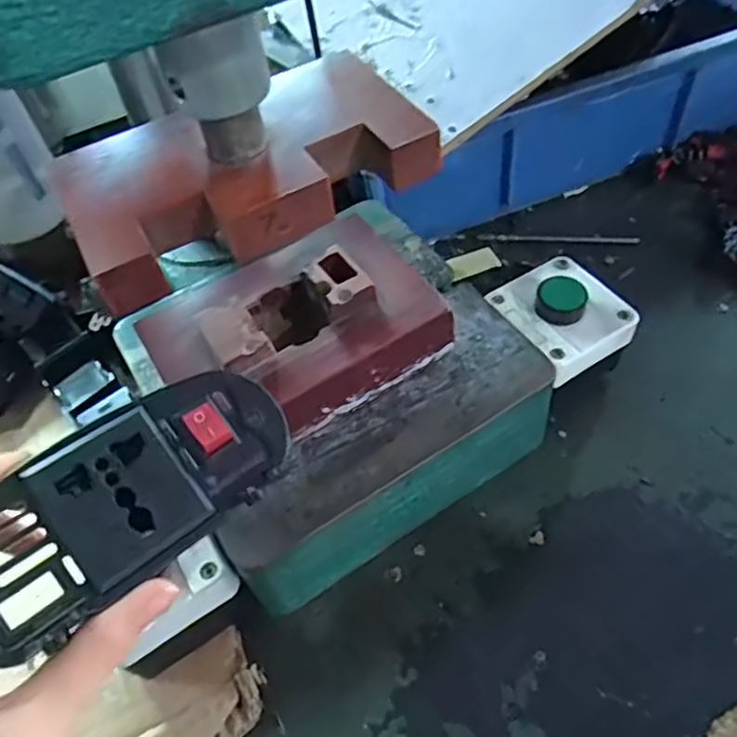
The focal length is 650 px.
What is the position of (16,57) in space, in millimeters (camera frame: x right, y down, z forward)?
(-76, -67, 140)

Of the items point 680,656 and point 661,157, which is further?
point 661,157

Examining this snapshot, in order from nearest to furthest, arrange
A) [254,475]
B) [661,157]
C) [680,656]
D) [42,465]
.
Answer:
1. [42,465]
2. [254,475]
3. [680,656]
4. [661,157]

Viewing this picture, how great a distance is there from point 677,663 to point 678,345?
196 millimetres

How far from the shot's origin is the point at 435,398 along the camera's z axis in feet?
1.12

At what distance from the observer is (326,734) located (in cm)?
31.0

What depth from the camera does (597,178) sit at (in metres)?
0.52

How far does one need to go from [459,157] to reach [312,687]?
0.35 m

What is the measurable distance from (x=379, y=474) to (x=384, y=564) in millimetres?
69

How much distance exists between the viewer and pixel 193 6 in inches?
5.93

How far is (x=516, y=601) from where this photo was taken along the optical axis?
1.110 ft

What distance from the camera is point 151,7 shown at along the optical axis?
0.15m

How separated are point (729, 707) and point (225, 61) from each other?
348 mm

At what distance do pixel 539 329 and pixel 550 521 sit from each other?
4.25 inches

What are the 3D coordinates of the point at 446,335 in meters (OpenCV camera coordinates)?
(0.042, -0.018, 0.345)

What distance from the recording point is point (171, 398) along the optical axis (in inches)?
8.48

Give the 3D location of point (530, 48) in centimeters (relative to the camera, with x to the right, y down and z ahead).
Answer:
(9.0, -17.8, 36.0)

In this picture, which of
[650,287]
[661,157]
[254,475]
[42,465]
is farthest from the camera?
[661,157]

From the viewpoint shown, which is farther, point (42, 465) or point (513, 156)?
point (513, 156)

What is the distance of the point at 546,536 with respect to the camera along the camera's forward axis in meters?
0.36

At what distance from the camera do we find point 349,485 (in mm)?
316

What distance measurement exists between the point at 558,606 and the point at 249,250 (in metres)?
0.24

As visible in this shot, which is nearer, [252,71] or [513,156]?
[252,71]
